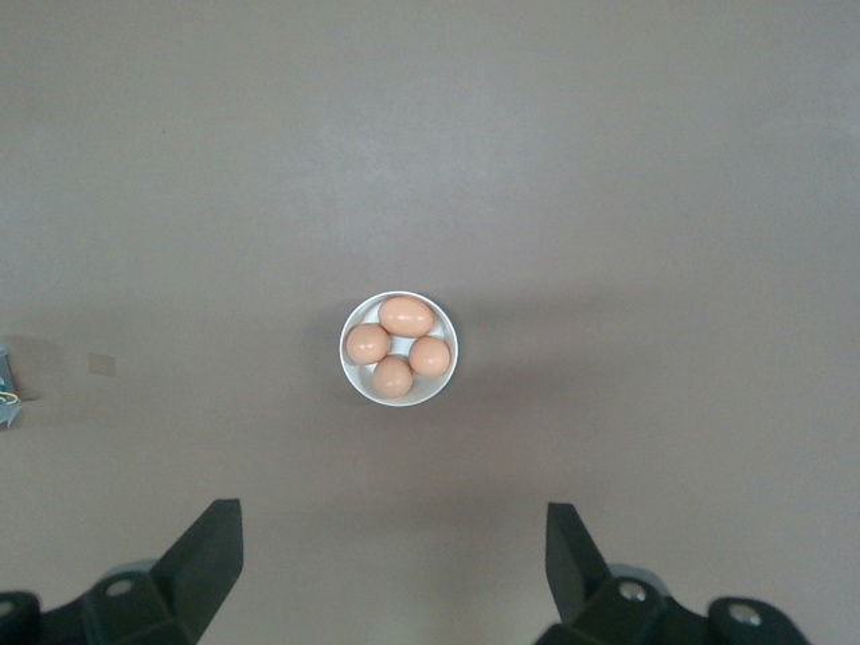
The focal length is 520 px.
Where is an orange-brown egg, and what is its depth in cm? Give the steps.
Location: (427, 355)
Edge pixels: (410, 350), (449, 363)
Span in the image = √((449 - 410)² + (363 - 350)²) = 41 px
Real span ≈ 4.3 cm
Distance = focal length × real span / span in the image = 520 × 4.3 / 41 = 54.5 cm
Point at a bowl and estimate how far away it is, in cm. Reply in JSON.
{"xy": [425, 389], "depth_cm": 54.0}
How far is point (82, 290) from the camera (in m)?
0.56
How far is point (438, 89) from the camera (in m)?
0.52
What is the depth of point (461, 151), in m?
0.53
